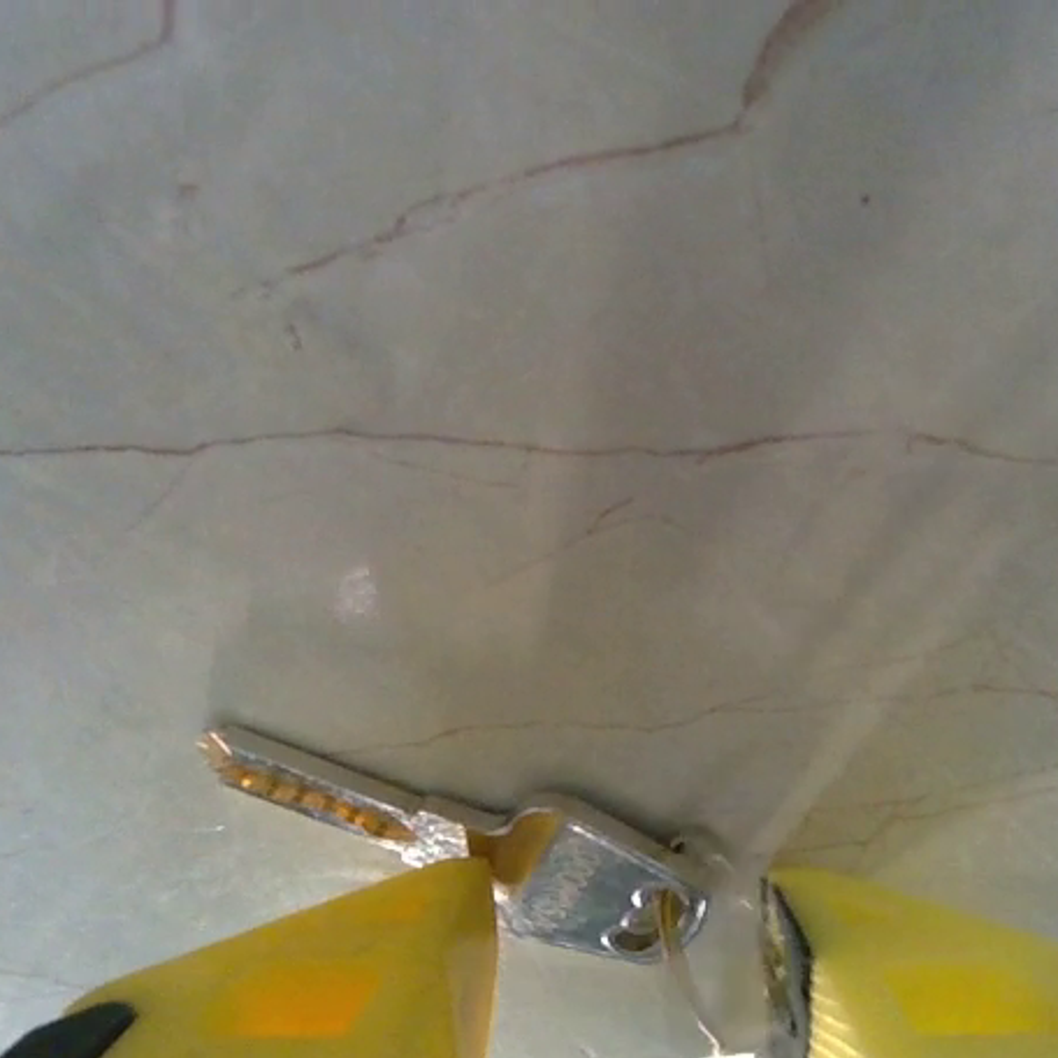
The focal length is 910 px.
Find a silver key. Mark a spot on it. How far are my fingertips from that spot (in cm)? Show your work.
Where the fingertips would meet: at (627, 904), depth: about 9.3 cm
Silver key: at (585, 882), depth: about 9.4 cm
Ahead = object depth - fingertip depth = 9.4 - 9.3 = 0.1 cm
Right of the fingertips: about -0.4 cm
Down from the fingertips: about -0.2 cm
Distance = sqrt(ahead^2 + right^2 + down^2) = sqrt(0.1^2 + (-0.4)^2 + (-0.2)^2) = 0.5 cm
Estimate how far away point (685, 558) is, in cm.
7.0
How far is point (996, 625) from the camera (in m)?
0.069
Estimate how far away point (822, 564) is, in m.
0.068
